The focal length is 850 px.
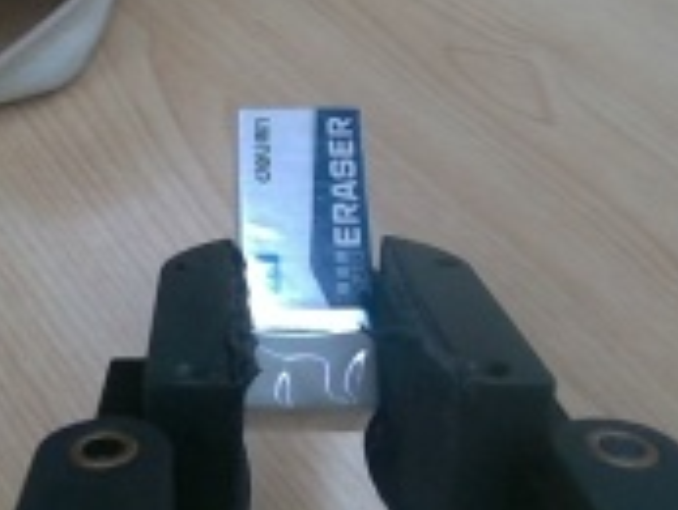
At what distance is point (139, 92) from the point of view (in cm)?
20.2

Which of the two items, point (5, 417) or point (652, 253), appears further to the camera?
point (652, 253)

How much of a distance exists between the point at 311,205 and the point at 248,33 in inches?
5.15

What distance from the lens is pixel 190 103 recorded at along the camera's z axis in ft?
0.658

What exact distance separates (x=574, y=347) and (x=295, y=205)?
0.097m

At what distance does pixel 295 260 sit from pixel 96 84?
0.130 m

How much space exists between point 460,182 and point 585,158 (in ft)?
0.095

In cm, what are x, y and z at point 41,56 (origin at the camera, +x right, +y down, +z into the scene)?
(-6.8, -4.5, 18.7)

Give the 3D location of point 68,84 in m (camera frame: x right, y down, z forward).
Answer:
(-0.066, -0.042, 0.202)

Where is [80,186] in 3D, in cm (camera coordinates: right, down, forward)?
(-5.9, -1.6, 18.7)

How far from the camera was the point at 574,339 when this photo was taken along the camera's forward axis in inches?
6.85

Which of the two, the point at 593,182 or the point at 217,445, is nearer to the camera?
the point at 217,445

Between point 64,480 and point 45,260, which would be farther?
point 45,260

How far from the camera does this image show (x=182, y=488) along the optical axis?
0.074 metres

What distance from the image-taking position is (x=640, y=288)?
181 millimetres

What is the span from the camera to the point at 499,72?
8.26 inches

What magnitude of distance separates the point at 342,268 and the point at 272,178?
13 mm

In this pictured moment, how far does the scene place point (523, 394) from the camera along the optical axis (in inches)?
2.93

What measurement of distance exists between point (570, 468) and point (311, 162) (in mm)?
43

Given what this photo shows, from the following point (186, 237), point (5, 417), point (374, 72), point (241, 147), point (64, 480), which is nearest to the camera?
point (64, 480)

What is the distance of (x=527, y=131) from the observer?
20.1 cm

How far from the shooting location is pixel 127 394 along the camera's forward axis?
3.28 inches

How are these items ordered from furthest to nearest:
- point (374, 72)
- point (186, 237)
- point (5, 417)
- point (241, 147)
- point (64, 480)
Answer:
point (374, 72) > point (186, 237) > point (5, 417) > point (241, 147) > point (64, 480)
